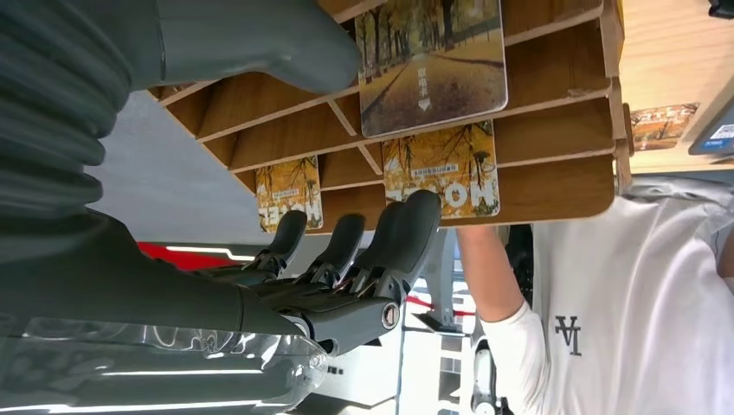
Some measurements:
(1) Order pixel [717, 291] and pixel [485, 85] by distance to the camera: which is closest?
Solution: pixel [485, 85]
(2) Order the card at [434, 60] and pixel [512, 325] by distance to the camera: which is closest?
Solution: card at [434, 60]
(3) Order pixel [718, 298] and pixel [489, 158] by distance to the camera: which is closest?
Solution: pixel [489, 158]
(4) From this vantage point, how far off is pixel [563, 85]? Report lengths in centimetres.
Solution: 13.0
